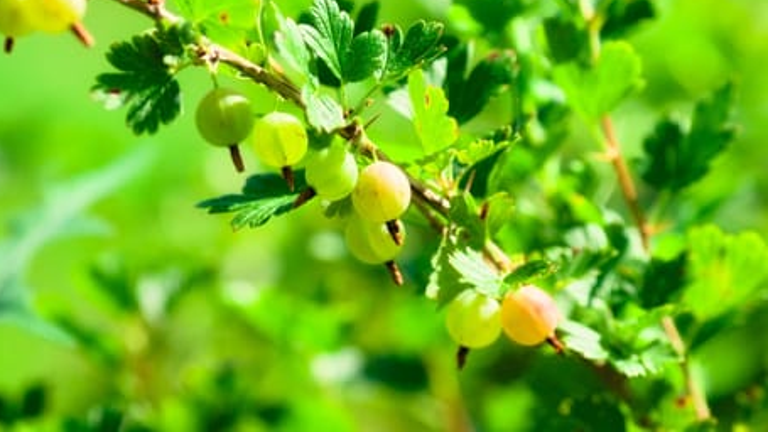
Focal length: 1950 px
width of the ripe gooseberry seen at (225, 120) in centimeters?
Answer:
1.4 centimeters.
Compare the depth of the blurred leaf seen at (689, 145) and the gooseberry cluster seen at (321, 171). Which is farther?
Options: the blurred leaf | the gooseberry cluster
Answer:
the blurred leaf
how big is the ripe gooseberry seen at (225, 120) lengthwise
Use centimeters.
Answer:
2.2 centimeters.
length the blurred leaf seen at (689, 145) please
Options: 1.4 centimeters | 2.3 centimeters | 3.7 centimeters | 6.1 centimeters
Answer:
3.7 centimeters
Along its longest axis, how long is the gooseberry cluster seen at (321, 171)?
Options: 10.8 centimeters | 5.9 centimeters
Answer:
5.9 centimeters
